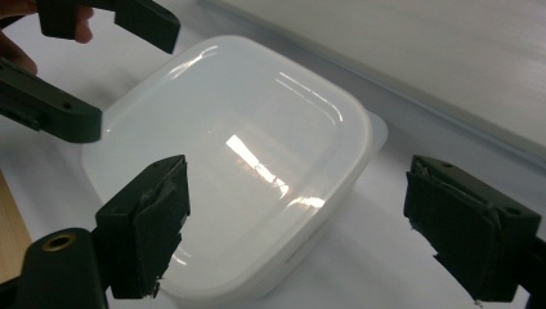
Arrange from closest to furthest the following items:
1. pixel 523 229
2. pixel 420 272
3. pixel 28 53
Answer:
pixel 523 229
pixel 420 272
pixel 28 53

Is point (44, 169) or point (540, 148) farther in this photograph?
point (44, 169)

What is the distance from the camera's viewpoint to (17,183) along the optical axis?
0.225 m

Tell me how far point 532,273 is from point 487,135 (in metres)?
0.135

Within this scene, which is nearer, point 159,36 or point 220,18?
point 159,36

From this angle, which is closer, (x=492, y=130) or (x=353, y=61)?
(x=492, y=130)

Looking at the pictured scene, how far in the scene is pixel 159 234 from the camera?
0.224 feet

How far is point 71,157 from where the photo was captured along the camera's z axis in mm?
229

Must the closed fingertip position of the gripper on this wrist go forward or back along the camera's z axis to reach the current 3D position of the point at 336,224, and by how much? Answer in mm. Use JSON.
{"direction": "forward", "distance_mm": 52}

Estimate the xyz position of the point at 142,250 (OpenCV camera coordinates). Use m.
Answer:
(-0.028, 0.021, 0.061)

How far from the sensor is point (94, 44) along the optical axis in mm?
311

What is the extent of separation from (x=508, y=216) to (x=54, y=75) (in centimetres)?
37.8

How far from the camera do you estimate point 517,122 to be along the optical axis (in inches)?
6.29

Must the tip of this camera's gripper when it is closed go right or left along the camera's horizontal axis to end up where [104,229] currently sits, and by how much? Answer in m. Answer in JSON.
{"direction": "left", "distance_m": 0.044}

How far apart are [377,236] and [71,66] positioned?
0.337 metres

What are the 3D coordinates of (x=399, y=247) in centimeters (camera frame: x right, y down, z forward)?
(7.0, 5.1, 15.2)

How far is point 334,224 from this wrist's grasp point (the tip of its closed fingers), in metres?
0.069

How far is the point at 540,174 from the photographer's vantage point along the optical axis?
0.158 meters

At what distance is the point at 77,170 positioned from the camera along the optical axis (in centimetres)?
22.1

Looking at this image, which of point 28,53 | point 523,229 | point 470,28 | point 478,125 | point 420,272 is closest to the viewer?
point 523,229

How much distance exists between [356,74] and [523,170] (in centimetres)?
12.1

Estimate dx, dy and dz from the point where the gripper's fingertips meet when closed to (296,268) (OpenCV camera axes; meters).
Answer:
(0.005, 0.057, 0.044)

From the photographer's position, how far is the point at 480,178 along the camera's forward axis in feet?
0.535

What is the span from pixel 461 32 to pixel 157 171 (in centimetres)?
22.9

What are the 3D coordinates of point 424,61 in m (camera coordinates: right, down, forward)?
(0.106, -0.065, 0.195)

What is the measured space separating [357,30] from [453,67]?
7.7cm

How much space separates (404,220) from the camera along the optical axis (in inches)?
6.26
